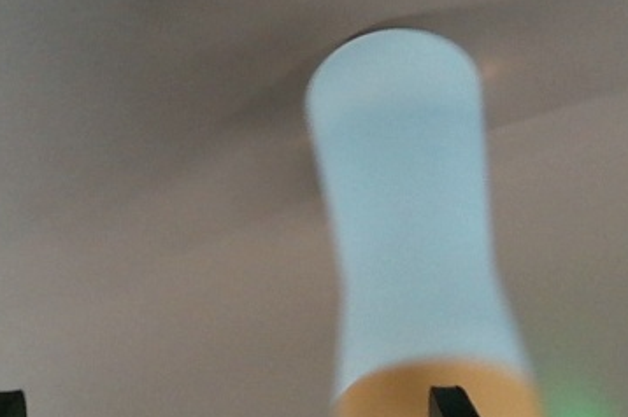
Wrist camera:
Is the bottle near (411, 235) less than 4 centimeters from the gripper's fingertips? no
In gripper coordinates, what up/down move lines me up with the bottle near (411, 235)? 2.9 centimeters up
